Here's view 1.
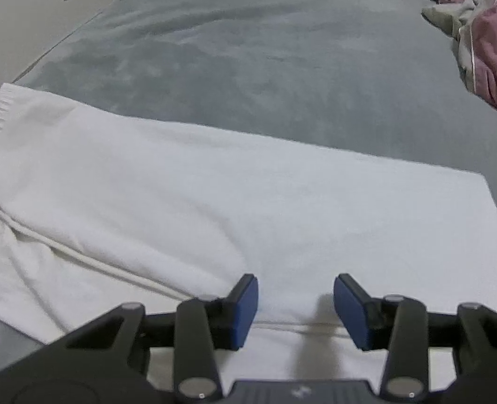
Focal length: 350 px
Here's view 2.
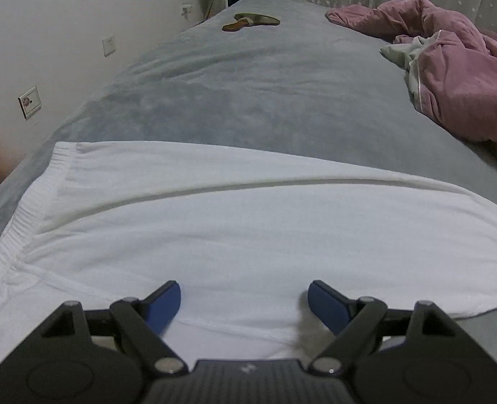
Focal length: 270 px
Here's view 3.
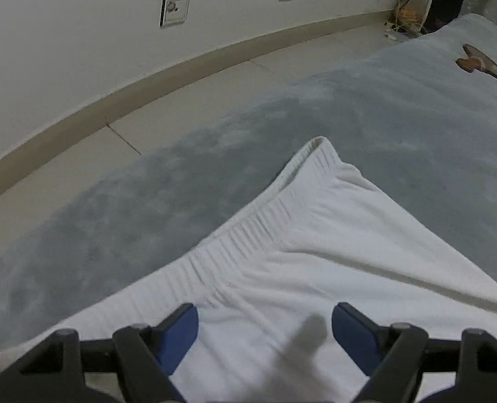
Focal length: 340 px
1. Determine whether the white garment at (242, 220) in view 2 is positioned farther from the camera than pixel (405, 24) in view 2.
no
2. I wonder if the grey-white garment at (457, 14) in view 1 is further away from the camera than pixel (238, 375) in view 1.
yes
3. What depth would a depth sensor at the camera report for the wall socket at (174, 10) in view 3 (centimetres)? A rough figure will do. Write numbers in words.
eighty-two centimetres
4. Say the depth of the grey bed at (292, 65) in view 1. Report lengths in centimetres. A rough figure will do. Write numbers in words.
thirty-two centimetres
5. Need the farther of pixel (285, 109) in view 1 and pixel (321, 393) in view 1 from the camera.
pixel (285, 109) in view 1
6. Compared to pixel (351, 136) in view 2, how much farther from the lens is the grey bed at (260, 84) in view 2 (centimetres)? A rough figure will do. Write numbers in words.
five centimetres
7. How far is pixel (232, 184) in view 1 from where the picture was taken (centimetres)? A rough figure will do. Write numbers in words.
twenty-one centimetres
